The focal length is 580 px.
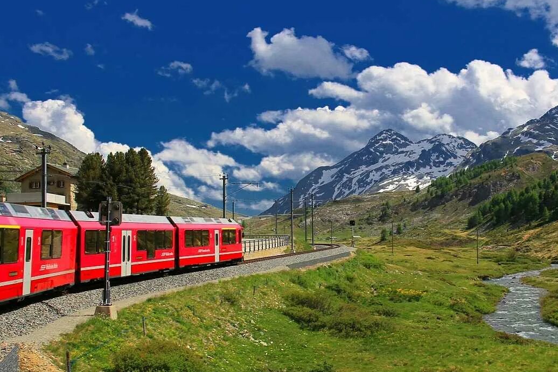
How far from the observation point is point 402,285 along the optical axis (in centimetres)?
6157

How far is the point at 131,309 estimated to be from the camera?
88.4 ft

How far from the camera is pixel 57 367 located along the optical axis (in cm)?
1820

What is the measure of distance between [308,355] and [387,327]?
922cm

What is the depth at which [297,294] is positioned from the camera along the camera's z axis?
4266 centimetres

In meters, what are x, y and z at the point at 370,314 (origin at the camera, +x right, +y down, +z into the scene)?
(6.92, 9.72, 42.61)

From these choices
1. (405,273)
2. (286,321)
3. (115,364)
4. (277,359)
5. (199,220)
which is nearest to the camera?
(115,364)

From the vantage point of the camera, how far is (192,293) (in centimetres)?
3287

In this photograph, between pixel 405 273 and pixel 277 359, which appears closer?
pixel 277 359

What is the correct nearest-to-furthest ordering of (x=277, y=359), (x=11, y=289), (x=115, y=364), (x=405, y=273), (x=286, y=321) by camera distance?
(x=115, y=364)
(x=11, y=289)
(x=277, y=359)
(x=286, y=321)
(x=405, y=273)

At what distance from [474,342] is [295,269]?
18.9 meters

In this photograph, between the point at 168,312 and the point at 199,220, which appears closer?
the point at 168,312

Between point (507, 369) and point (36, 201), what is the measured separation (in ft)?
226

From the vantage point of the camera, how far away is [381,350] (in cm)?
3395

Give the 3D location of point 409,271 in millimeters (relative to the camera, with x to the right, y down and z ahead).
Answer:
(17603, 11645, 76056)

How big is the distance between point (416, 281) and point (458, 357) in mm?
35310

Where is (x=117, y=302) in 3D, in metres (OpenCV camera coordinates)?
(-7.88, 5.85, 29.22)

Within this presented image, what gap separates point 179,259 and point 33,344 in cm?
2690

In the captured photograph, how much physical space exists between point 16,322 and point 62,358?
17.1 feet

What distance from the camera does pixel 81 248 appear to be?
3381 centimetres

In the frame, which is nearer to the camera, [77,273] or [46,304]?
[46,304]

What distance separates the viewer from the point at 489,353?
32.6 metres

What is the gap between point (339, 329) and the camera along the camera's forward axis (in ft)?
123
